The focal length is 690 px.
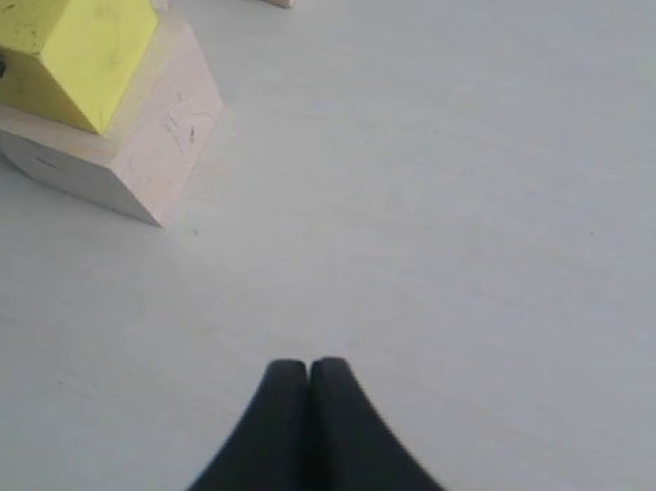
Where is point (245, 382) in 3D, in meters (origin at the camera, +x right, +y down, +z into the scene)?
(-0.040, 0.066, 0.334)

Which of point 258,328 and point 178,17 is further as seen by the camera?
point 258,328

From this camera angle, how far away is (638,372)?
0.325 meters

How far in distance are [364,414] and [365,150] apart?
28.5 centimetres

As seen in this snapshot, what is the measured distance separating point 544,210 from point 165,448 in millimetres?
218

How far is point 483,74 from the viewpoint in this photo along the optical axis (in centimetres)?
37.8

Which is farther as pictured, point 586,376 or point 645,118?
point 645,118

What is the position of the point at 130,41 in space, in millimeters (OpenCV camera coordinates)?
(-83, -86, 284)

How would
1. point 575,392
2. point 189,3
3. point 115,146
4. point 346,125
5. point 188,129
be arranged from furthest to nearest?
point 189,3 → point 346,125 → point 188,129 → point 575,392 → point 115,146

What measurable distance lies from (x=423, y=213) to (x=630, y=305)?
0.105 meters

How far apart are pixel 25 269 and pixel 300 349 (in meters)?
0.152

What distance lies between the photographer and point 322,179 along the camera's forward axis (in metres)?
0.365

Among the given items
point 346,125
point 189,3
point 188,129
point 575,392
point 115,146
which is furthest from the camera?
point 189,3

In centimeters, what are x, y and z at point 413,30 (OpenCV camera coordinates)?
(4.8, -12.2, 39.0)

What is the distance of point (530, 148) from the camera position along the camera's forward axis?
1.191 feet

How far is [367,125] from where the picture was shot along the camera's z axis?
37.4 cm

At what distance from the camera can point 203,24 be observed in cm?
40.1

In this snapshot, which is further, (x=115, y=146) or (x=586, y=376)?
(x=586, y=376)

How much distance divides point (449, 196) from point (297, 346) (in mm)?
109

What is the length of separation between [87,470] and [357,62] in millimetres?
253

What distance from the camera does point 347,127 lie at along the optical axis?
0.374 meters

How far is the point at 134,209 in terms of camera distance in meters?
0.343

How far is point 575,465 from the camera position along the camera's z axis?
0.314 m
